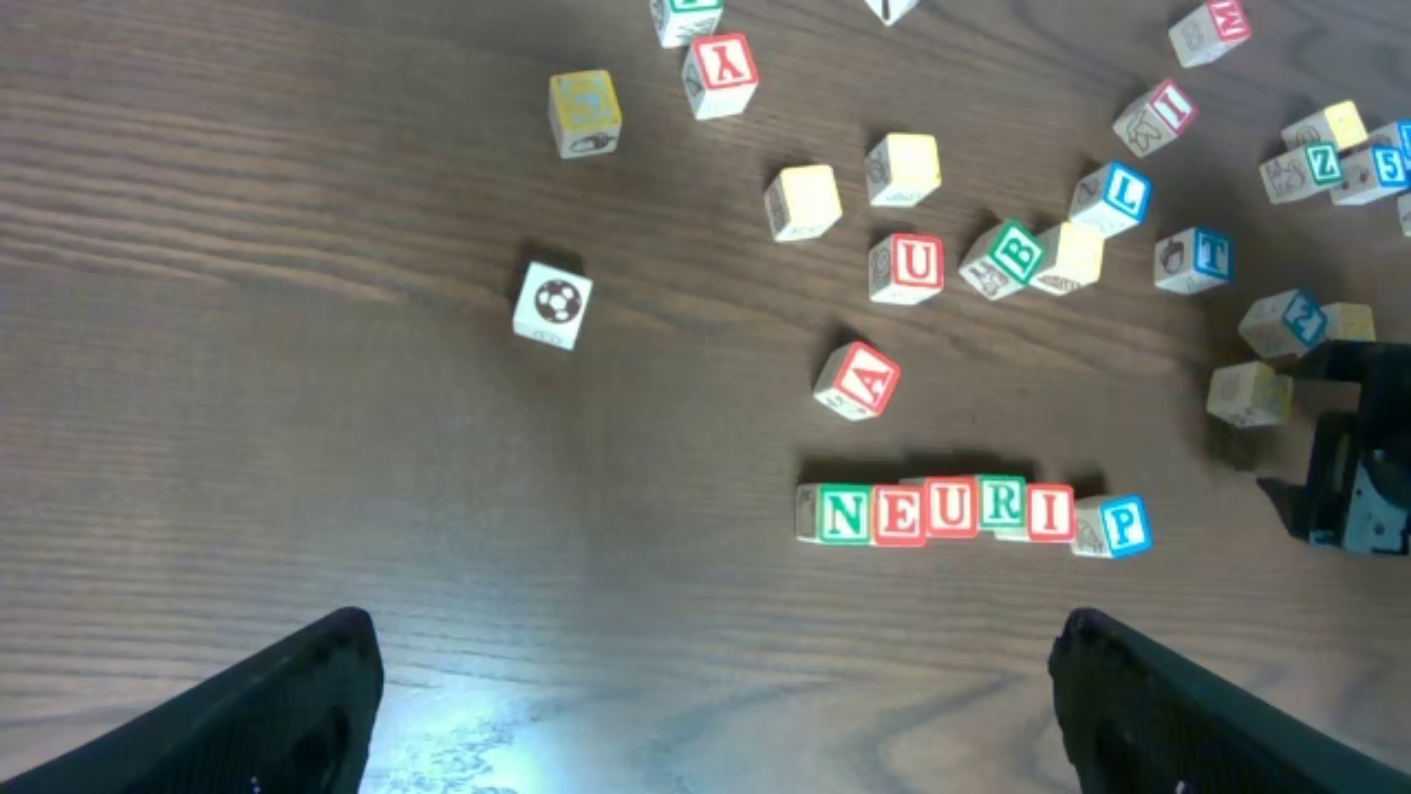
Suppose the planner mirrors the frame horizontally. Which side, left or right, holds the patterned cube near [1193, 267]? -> left
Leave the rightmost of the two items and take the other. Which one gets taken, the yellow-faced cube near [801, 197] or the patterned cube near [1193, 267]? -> the yellow-faced cube
